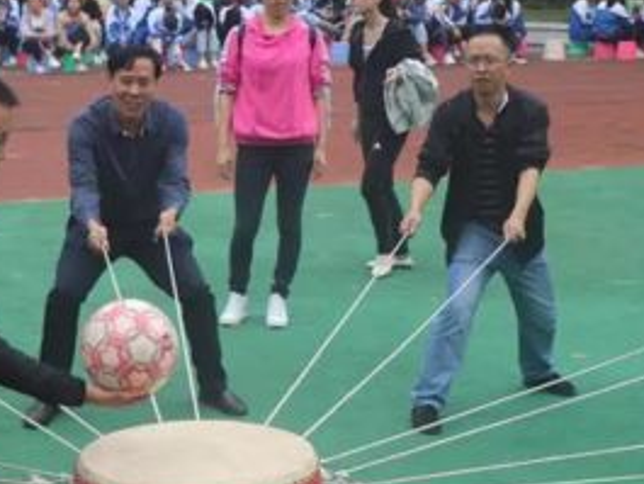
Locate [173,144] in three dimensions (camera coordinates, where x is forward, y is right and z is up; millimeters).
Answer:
(7226, -707, 463)

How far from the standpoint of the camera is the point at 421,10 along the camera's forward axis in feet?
93.6

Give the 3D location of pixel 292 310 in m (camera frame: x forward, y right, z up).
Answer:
(9.25, -0.18, -0.42)

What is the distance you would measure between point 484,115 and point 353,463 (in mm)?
1845

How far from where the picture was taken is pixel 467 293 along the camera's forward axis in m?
7.15

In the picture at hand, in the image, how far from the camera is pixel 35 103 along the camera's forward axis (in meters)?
20.1

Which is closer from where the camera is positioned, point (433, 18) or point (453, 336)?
point (453, 336)

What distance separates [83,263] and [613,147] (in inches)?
386

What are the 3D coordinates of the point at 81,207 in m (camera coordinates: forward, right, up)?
(6.99, -1.11, 0.16)

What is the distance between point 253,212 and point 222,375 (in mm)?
1596

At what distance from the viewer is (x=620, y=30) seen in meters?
28.8

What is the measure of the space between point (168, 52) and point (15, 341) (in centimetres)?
1818

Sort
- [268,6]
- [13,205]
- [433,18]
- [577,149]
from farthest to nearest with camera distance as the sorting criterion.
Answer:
[433,18] → [577,149] → [13,205] → [268,6]

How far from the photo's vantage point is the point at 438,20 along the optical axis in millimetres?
27164

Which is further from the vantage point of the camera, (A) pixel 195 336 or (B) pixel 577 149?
(B) pixel 577 149

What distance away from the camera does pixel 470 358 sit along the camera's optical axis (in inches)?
326

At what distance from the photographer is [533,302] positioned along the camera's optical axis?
747cm

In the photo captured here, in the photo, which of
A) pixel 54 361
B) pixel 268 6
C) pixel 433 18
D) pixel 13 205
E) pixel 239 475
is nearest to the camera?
pixel 239 475

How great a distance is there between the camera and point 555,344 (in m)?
8.53

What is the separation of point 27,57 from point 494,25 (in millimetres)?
19351

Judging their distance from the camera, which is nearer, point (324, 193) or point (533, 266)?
point (533, 266)

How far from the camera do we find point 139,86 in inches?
274

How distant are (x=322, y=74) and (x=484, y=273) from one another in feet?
7.00
